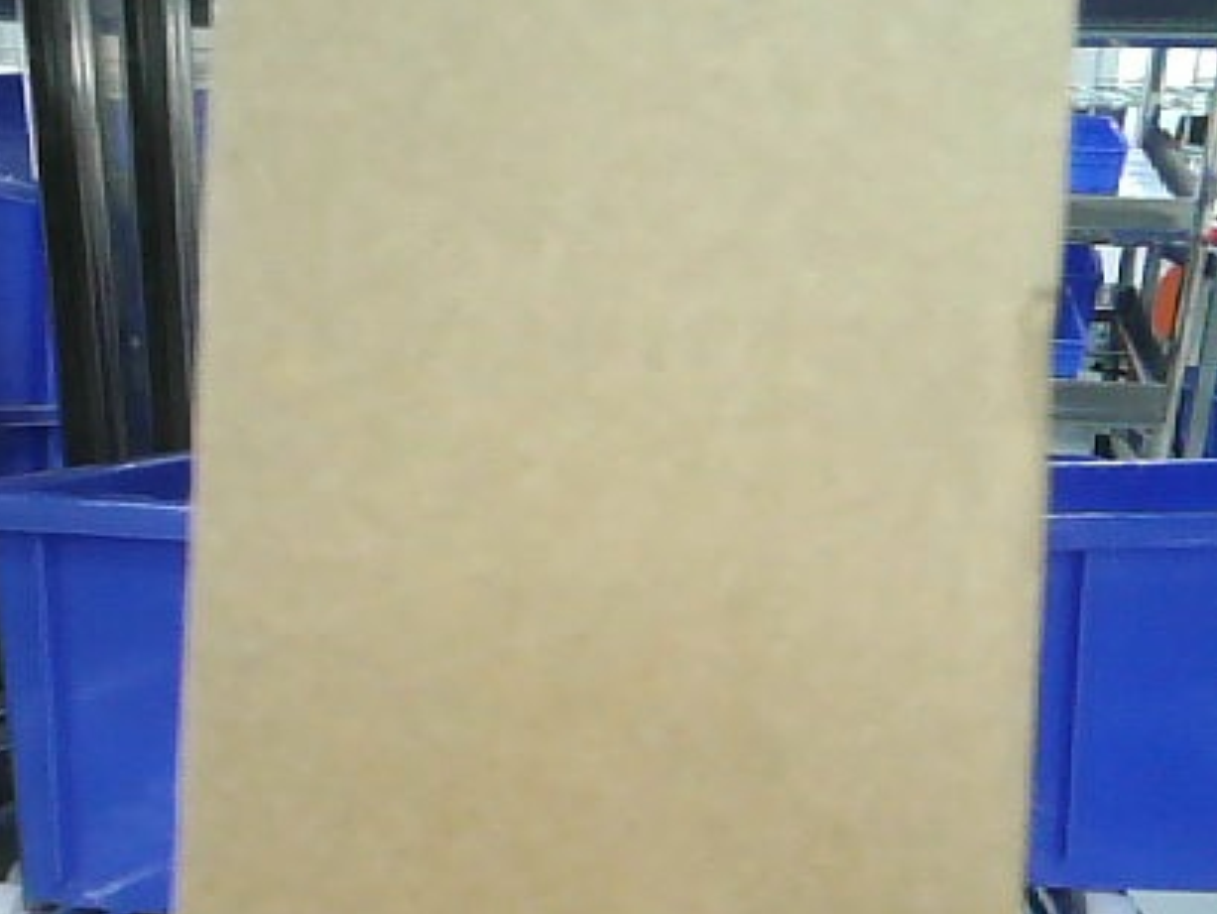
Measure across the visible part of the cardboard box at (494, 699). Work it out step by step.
True size: about 4.6 cm
Opposite edges: (184, 684), (1034, 726)
Size in pixels = sqrt((1034 - 184)^2 + (726 - 684)^2) = 851 px
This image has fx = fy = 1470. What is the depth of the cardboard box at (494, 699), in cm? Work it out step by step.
Distance from the camera = focal length * true size / size in pixels = 1470 * 4.6 / 851 = 7.9 cm
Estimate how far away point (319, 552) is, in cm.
7.9
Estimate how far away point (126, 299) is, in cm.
87.8
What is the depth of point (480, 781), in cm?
8.0
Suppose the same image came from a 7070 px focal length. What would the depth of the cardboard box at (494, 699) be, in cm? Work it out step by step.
Distance from the camera = focal length * true size / size in pixels = 7070 * 4.6 / 851 = 38.2 cm
